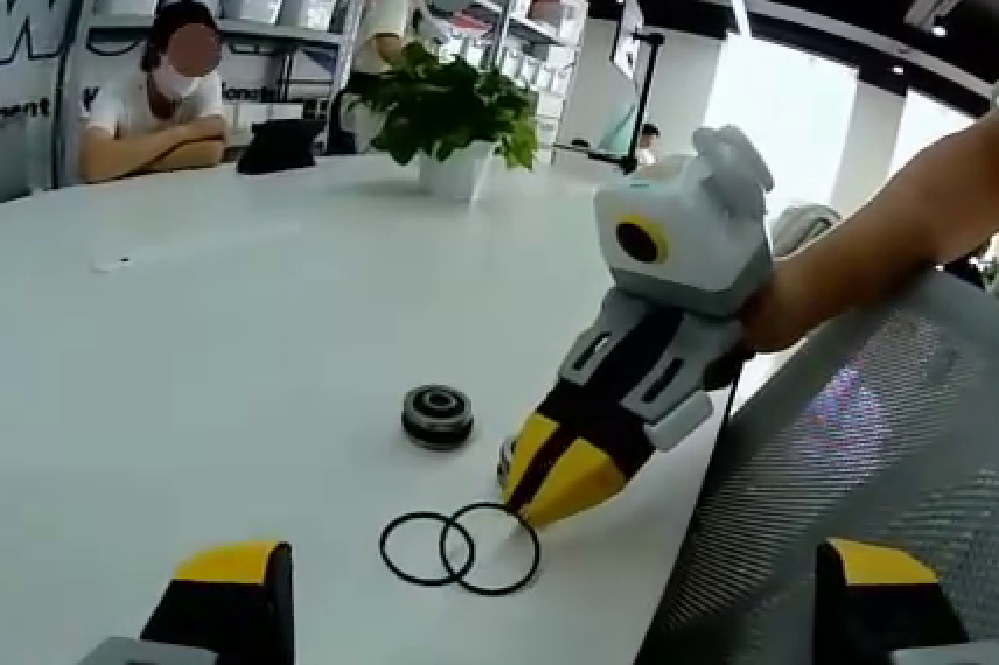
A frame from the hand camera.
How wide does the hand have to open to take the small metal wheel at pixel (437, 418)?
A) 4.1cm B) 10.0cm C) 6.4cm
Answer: A) 4.1cm
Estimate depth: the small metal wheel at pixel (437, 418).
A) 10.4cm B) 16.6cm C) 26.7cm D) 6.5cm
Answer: C) 26.7cm
